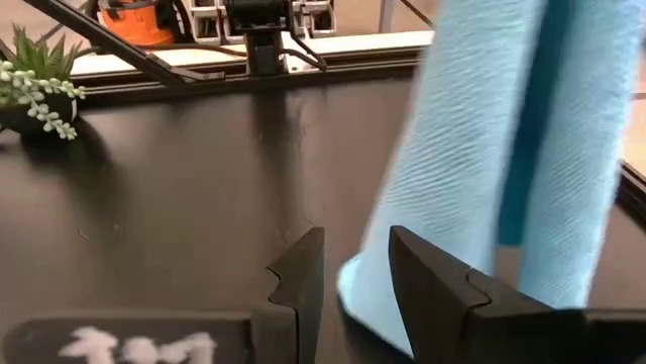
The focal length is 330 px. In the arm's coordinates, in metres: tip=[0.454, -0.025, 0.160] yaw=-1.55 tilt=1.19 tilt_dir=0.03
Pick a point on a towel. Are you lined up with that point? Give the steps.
Towel: at (496, 152)
Where the gripper would land if lowered straight down: below the picture
Error right in the picture ≈ 0.075 m
Error up in the picture ≈ 0.062 m
Picture right, in the arm's axes = (cos(yaw), sin(yaw)) = (cos(-1.55), sin(-1.55)) = (0.021, -1.000)
Picture up, in the arm's axes = (-sin(yaw), cos(yaw)) = (1.000, 0.021)
Move = error right × picture right + error up × picture up = 0.075 × (0.021, -1.000) + 0.062 × (1.000, 0.021) = (0.064, -0.074) m
New position = tip + move = (0.454, -0.025) + (0.064, -0.074) = (0.518, -0.099) m
Distance to move = √(0.064² + (-0.074)²) = 0.098 m
Lined up (within 0.02 m)? 0.098 ≥ 0.02, so no
